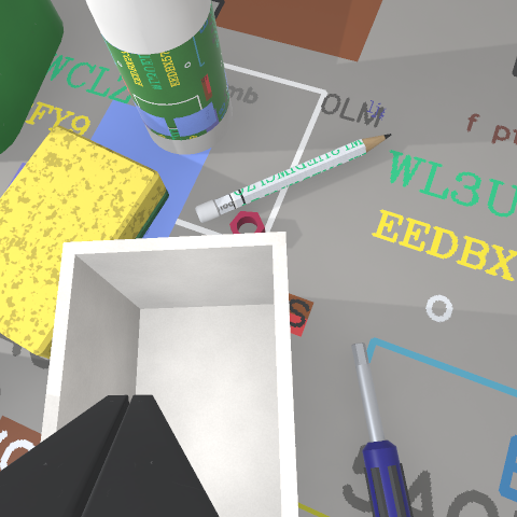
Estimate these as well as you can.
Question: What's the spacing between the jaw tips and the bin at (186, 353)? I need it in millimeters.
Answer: The fingertips are 154 millimeters from the bin at (186, 353).

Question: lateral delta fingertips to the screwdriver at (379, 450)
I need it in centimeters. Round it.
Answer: Roughly 8 centimeters to the right for the screwdriver at (379, 450).

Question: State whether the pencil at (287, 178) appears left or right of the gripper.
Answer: Right.

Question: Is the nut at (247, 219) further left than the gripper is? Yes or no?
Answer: No.

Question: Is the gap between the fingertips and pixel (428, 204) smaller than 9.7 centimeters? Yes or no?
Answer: No.

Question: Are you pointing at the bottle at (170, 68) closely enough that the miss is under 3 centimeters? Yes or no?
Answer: No.

